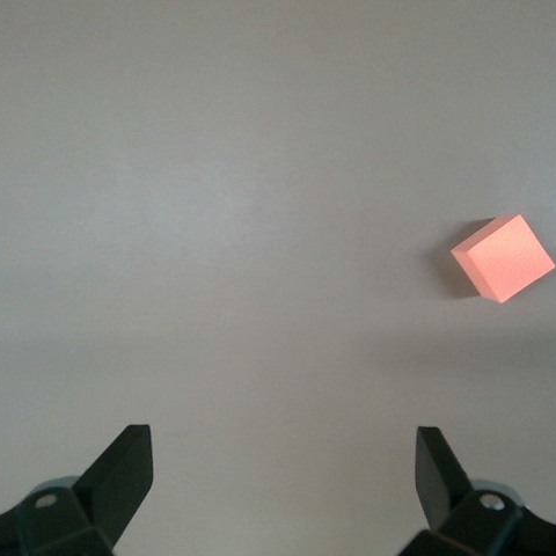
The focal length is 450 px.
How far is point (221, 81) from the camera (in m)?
0.48
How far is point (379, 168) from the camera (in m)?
0.48
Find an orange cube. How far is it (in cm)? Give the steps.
Position in the image: (502, 257)
Edges: (471, 280), (534, 236)
Size in the image = √((534 - 471)² + (280 - 236)²) = 77 px
Physical size ≈ 7.2 cm
Depth = focal length × physical size / size in the image = 450 × 7.2 / 77 = 42.1 cm
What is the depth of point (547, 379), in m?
0.49
